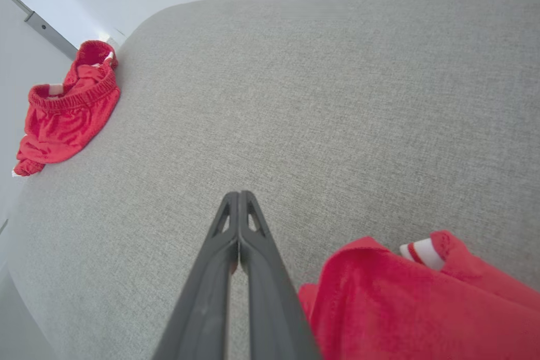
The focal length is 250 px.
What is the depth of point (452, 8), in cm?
18.9
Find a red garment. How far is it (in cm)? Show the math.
Location: (72, 106)
Edge pixels: (41, 85), (89, 140)
Size in the image = √((89 − 41)² + (140 − 85)²) = 73 px
Actual size ≈ 8.7 cm
Depth = focal length × actual size ÷ size in the image = 250 × 8.7 ÷ 73 = 29.8 cm
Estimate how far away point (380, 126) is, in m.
0.168
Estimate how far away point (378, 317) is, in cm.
10.7
